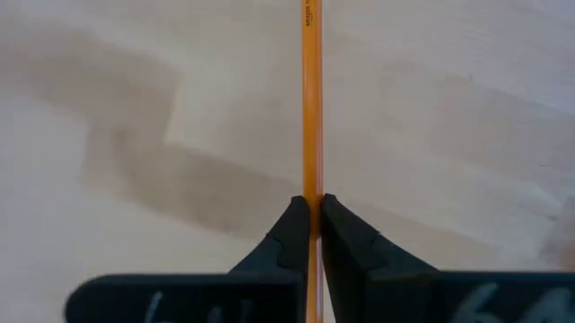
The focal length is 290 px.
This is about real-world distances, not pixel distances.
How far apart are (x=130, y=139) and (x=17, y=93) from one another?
7.6 centimetres

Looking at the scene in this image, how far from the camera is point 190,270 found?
202mm

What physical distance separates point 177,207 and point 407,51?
6.90 inches

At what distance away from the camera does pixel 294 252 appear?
0.213 feet

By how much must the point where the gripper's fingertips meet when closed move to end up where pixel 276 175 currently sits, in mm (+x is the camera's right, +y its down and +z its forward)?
(-17, -9, 80)

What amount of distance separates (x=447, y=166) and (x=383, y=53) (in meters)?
0.082

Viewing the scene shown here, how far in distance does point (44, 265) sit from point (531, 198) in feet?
1.094

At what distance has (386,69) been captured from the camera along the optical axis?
0.577ft

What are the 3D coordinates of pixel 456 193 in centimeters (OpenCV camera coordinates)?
(11.0, 2.2, 18.8)

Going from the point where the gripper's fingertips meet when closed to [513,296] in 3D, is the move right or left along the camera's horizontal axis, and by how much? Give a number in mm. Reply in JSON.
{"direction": "right", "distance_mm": 17}

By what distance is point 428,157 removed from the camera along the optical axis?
0.184 metres

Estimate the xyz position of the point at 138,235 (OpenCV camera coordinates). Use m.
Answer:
(-0.101, 0.052, 0.199)

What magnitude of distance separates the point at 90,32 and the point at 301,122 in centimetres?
14.0

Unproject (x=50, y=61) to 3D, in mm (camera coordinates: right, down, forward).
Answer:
(-147, -61, 180)

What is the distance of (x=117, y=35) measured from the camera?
0.176 metres

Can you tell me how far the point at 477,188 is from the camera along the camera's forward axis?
0.187 metres

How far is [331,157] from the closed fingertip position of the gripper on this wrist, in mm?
82

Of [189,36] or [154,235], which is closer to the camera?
[189,36]

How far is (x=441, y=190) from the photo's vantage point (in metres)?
0.188

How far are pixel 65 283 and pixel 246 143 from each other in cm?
16.7

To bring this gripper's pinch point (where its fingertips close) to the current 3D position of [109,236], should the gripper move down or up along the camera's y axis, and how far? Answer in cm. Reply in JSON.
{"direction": "down", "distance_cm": 3.4}

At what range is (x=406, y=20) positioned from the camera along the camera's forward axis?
0.560 feet

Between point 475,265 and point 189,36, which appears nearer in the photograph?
point 189,36

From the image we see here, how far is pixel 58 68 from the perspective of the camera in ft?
0.593
